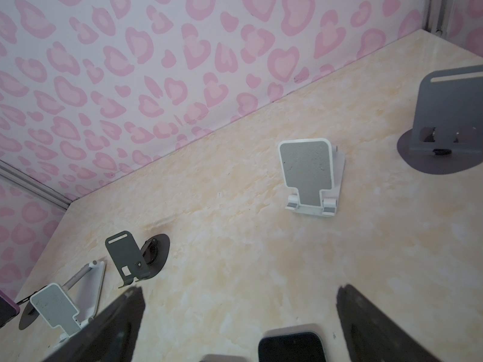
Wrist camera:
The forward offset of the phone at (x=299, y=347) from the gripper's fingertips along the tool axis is 52 mm.
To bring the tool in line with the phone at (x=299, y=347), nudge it right.
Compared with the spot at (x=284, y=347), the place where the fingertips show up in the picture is higher.
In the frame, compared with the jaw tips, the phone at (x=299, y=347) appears lower.
